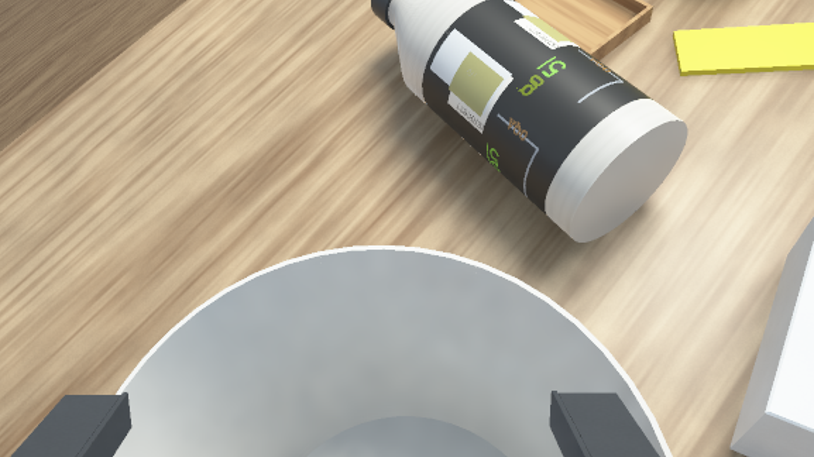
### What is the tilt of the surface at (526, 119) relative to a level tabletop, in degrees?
41°

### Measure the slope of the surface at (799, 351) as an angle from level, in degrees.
0°

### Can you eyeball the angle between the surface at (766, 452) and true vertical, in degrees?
0°

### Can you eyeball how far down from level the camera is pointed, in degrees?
57°

